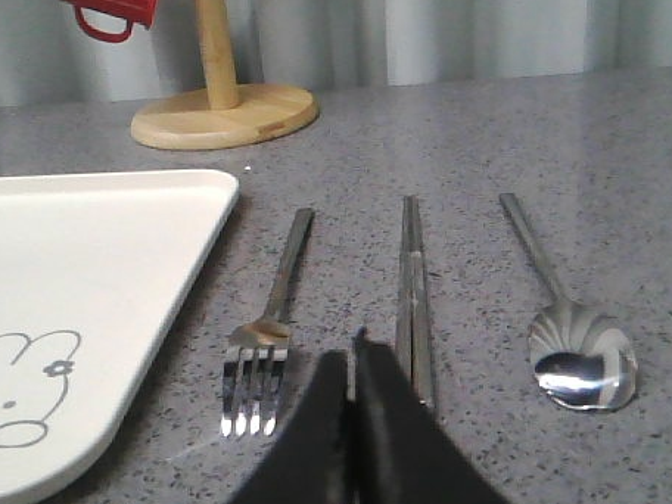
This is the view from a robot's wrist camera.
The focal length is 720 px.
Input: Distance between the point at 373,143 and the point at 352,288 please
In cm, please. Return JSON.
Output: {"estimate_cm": 20.0}
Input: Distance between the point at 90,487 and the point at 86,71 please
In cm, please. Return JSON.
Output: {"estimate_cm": 53.5}
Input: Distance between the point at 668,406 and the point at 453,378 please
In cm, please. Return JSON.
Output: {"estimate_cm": 7.2}
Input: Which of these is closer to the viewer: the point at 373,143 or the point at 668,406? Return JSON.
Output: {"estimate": "point at 668,406"}
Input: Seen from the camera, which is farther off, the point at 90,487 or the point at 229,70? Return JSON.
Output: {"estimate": "point at 229,70"}
